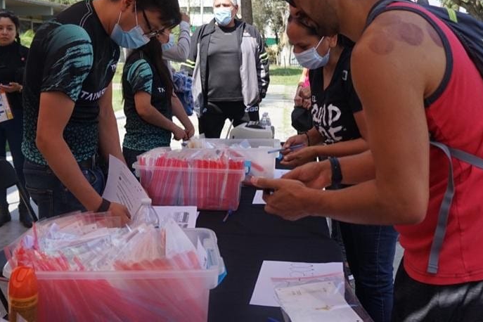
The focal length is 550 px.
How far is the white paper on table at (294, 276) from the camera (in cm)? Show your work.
Edge pixels: (255, 283), (344, 286)
Real span ≈ 24.7 cm
Span in the image = sqrt((344 - 255)^2 + (286 - 283)^2) = 89 px
Distance = focal length * real span / span in the image = 550 * 24.7 / 89 = 152.6 cm
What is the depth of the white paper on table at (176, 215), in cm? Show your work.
Edge pixels: (155, 212), (198, 212)
Real span ≈ 15.9 cm
Span in the image = 198 - 155 = 43 px
Distance = focal length * real span / span in the image = 550 * 15.9 / 43 = 203.4 cm
